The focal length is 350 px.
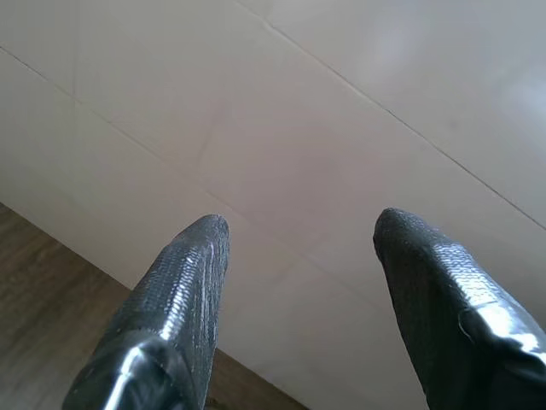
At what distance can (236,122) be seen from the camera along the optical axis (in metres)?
0.404

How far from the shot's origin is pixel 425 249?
0.071 metres

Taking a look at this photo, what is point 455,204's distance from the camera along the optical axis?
0.357 m

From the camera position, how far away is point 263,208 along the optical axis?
1.548ft

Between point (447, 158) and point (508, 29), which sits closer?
point (508, 29)

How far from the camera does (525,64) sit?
26.3 centimetres

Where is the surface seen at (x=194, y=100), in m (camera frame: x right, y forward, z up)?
(-0.094, 0.410, 0.119)

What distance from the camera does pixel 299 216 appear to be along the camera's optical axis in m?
0.452

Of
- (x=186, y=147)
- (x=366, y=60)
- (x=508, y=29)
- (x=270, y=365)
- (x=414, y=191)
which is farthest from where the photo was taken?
(x=270, y=365)

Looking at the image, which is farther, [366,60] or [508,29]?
[366,60]

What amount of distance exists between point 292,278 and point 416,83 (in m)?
0.338

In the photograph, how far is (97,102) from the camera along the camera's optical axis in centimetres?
48.0

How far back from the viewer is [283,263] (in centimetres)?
52.3

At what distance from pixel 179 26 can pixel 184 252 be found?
1.163ft

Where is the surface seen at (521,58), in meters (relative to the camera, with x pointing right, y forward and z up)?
(0.189, 0.262, 0.108)

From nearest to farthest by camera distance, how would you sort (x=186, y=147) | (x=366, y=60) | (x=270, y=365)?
(x=366, y=60), (x=186, y=147), (x=270, y=365)

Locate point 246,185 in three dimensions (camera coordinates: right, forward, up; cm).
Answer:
(-3.5, 45.8, 2.0)

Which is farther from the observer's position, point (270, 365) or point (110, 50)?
point (270, 365)

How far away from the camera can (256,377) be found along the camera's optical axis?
0.834 m

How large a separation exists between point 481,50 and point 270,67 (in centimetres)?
18.4

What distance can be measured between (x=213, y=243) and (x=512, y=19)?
0.946 feet

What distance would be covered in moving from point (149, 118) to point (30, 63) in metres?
0.206

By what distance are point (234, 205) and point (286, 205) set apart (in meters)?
0.084
